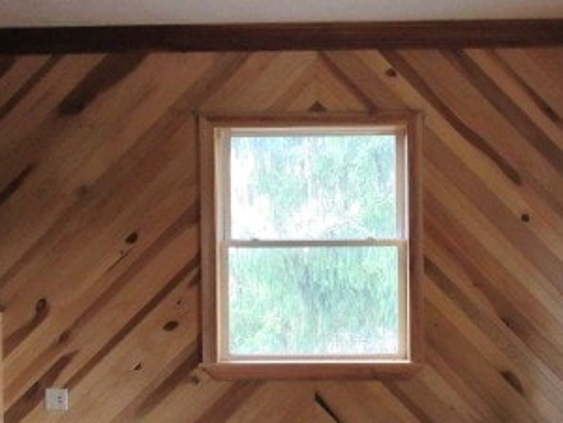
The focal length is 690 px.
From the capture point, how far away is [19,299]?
13.6ft

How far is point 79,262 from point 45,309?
1.12ft

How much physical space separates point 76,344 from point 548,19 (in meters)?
3.25

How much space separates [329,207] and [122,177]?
1.21 meters

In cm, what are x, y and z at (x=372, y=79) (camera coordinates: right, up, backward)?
(53, 74, -397)

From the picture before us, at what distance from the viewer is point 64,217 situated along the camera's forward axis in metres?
4.13

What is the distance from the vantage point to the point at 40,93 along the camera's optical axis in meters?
4.20

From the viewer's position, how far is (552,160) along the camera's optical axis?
12.6ft

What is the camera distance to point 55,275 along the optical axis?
13.5ft

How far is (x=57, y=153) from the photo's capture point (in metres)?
4.16

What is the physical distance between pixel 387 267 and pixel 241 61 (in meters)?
1.46

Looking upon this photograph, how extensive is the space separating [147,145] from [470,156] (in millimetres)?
1857

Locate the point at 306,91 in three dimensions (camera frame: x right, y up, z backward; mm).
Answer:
(156, 678, -4013)

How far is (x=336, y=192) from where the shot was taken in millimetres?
4034

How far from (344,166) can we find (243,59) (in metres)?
0.84

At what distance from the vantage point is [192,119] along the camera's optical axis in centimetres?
408

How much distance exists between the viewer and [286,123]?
402 centimetres

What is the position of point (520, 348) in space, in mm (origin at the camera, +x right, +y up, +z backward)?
(1372, -784, -3781)
